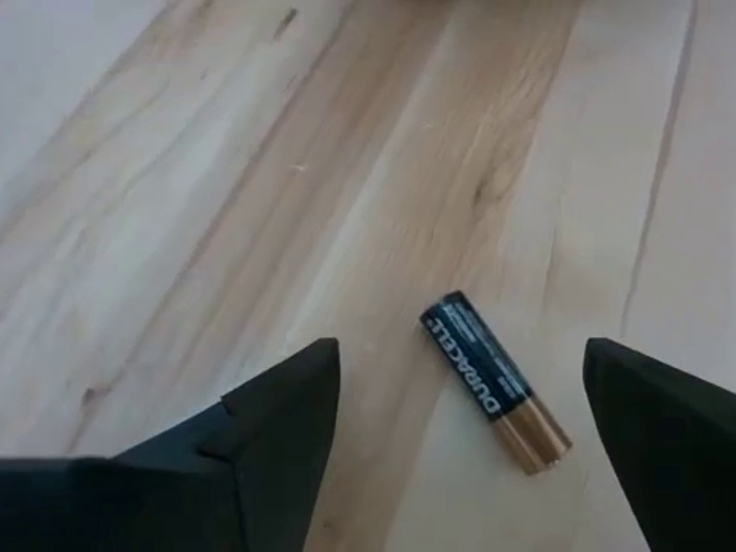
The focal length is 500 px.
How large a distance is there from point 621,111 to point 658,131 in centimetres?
1.5

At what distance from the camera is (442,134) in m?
0.159

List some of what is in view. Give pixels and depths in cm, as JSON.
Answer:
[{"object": "black-and-copper battery", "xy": [494, 381], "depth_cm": 11.9}]

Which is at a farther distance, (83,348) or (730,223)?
(730,223)

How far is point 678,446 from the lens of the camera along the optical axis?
2.72 inches

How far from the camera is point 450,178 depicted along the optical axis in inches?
6.04

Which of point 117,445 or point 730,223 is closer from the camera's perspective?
point 117,445

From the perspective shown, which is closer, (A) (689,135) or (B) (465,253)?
(B) (465,253)

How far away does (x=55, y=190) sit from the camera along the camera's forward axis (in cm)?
14.3

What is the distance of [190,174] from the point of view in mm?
148

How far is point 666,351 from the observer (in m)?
0.137

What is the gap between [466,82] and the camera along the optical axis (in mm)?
168

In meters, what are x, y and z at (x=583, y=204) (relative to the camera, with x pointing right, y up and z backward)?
(0.069, 0.023, -0.153)

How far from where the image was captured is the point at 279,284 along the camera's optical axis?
0.449 feet

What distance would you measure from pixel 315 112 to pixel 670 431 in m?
0.131

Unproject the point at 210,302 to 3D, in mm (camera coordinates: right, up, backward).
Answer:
(-41, -7, -134)

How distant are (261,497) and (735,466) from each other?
0.064 m
